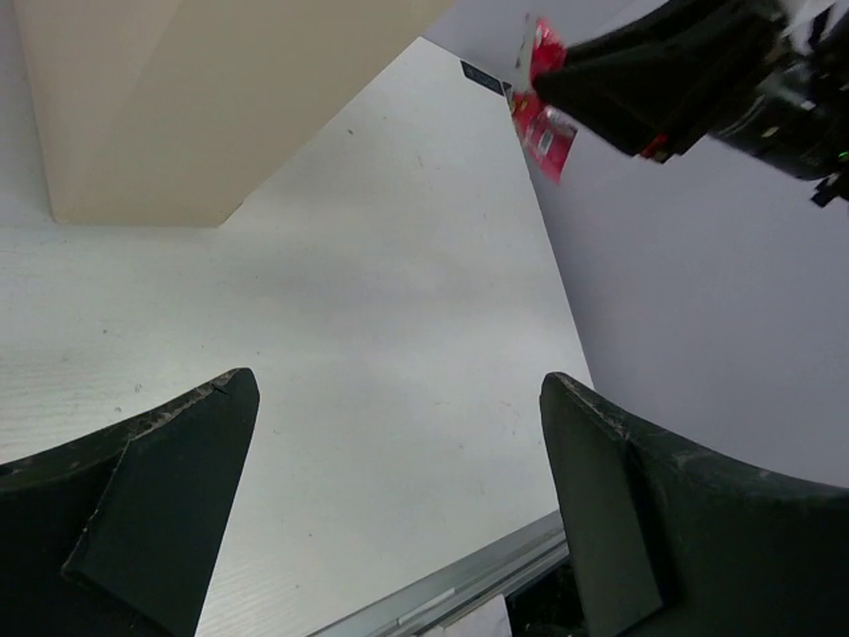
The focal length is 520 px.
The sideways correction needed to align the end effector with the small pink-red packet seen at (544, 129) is 3.3 in to the right.
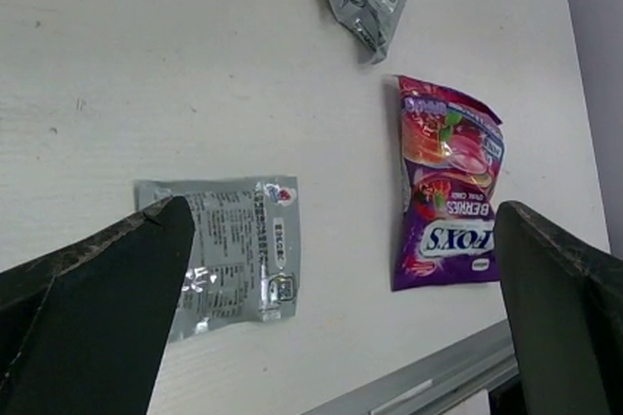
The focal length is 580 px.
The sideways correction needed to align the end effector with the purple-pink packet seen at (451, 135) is 3.1 in to the right.
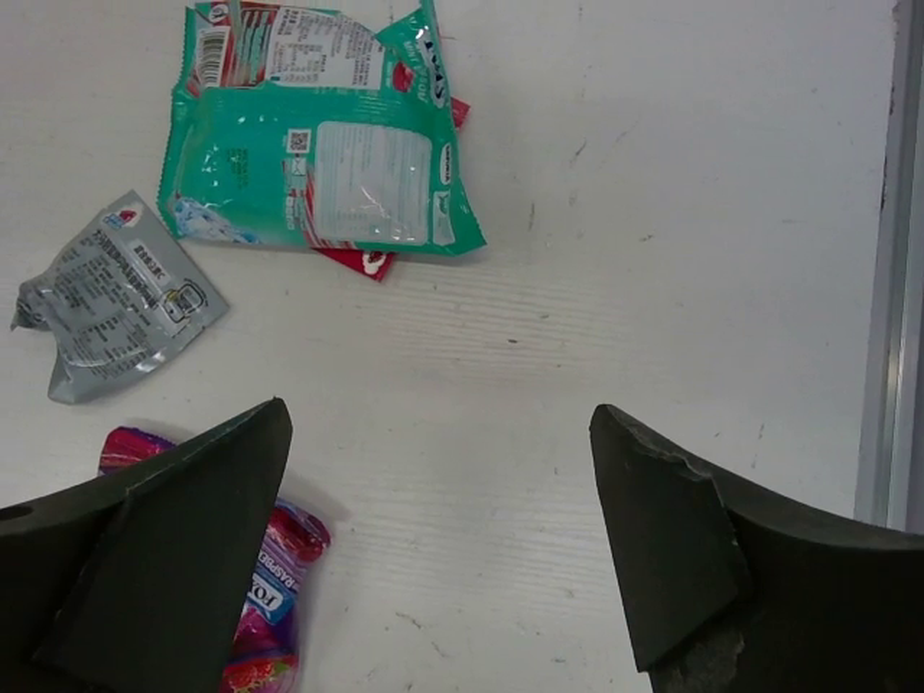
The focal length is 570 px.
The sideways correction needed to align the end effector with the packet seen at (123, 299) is 7.2 in to the left.
